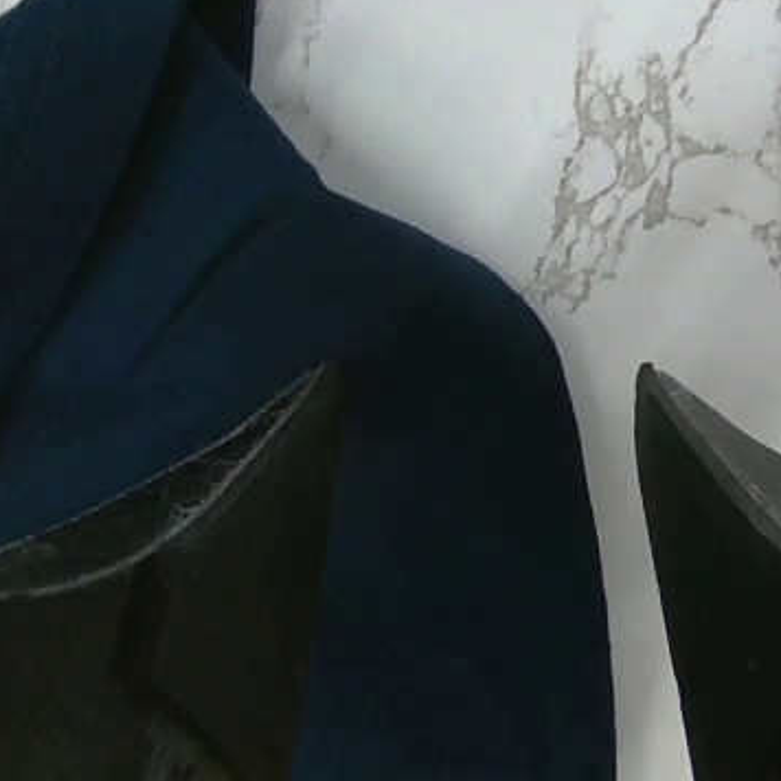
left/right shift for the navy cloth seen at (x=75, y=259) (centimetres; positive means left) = 6.7
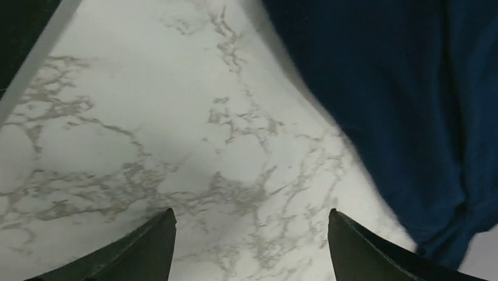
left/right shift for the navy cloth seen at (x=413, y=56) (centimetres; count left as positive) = -8.5
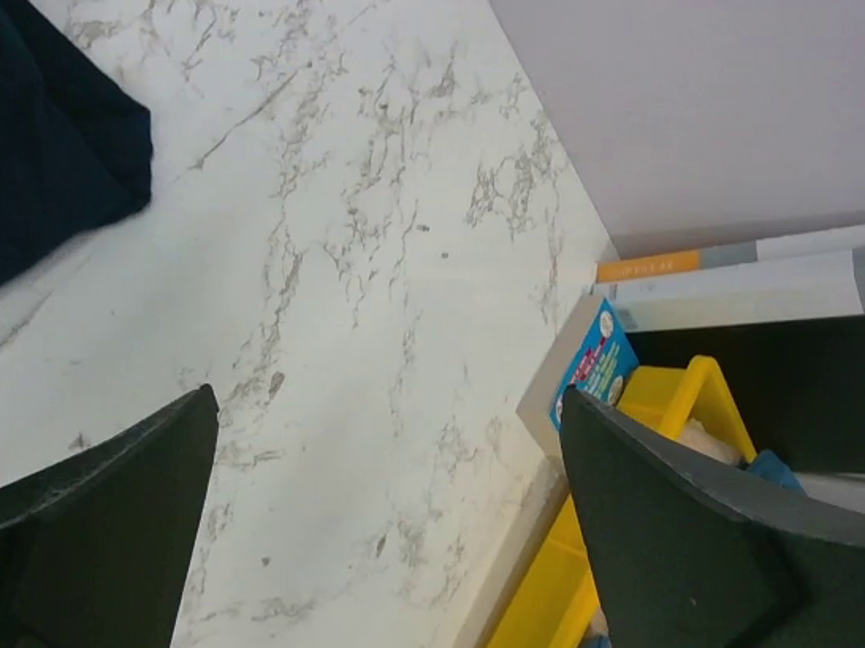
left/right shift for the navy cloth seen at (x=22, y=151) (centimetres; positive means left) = 14.5
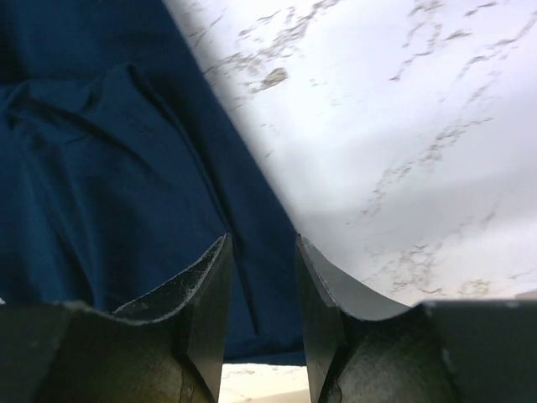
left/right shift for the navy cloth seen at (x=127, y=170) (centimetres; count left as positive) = 7.5
